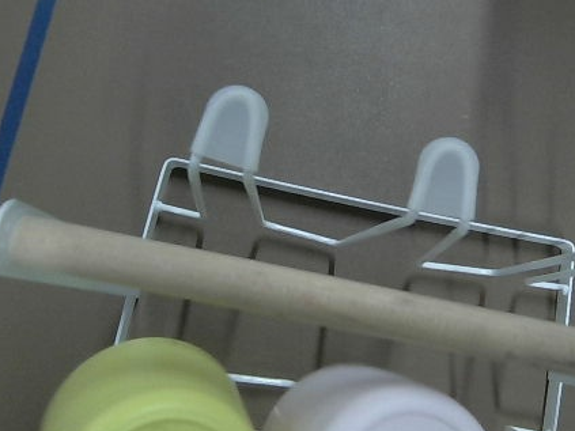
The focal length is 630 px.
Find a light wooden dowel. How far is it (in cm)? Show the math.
Location: (53, 246)
Edge pixels: (394, 339), (404, 292)
Span in the image = sqrt((404 - 394)**2 + (339 - 292)**2) = 48 px
True span ~ 1.3 cm
Depth = focal length * true span / span in the image = 630 * 1.3 / 48 = 17.1 cm
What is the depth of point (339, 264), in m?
0.34
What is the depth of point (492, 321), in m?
0.17
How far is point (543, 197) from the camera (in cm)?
36.3
